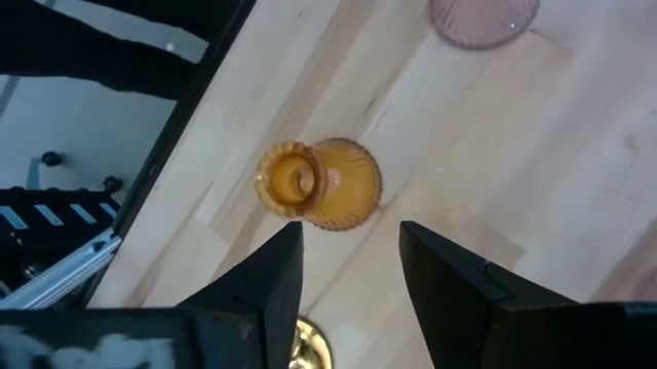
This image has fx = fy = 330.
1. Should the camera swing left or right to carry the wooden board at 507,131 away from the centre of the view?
left
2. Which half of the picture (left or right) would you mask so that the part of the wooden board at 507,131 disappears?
right
